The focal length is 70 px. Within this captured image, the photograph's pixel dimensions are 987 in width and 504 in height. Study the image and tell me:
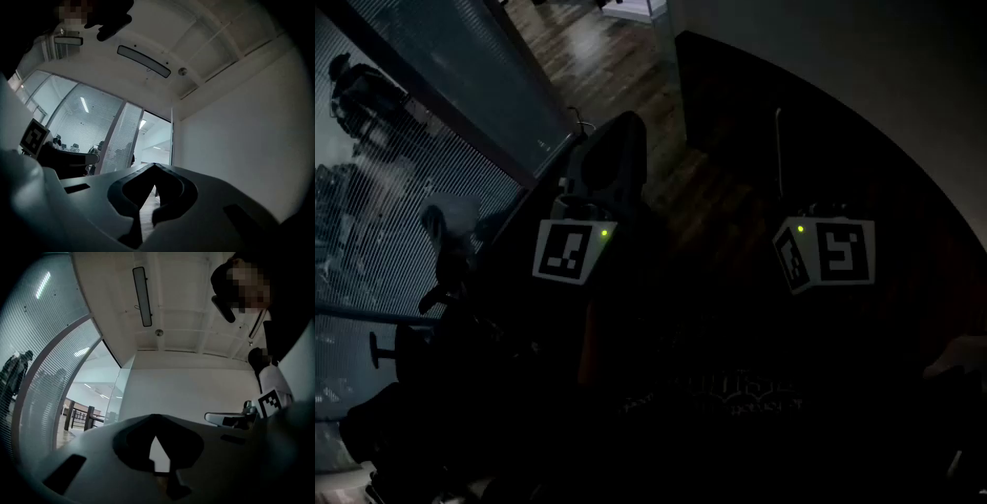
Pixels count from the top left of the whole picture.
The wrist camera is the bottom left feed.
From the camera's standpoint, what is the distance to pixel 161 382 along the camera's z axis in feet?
6.01

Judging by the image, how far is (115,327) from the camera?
1393 mm

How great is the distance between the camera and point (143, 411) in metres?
1.48

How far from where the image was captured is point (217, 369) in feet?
6.33

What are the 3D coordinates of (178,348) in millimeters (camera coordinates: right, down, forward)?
(828, -1128, 2688)

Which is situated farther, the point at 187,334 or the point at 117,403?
the point at 187,334

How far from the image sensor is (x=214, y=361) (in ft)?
7.42

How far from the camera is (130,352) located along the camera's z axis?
2284mm

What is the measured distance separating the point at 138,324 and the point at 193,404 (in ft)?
8.97

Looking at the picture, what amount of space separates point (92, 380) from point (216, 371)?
4270 mm

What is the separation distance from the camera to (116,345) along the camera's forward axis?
60.55 inches

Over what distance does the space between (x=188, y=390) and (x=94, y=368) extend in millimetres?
3586

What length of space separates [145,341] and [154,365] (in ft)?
3.65

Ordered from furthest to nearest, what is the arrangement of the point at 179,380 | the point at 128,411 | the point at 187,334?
the point at 187,334 → the point at 179,380 → the point at 128,411

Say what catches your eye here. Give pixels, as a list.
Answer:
- dark railing (79, 417)
- person (15, 375)
- long narrow ceiling lamp (142, 297)
- clear glass door (116, 398)

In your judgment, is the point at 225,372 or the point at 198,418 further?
the point at 225,372

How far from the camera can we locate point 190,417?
134.6cm

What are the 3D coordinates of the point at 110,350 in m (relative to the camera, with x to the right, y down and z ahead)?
(-0.968, -0.570, 1.350)
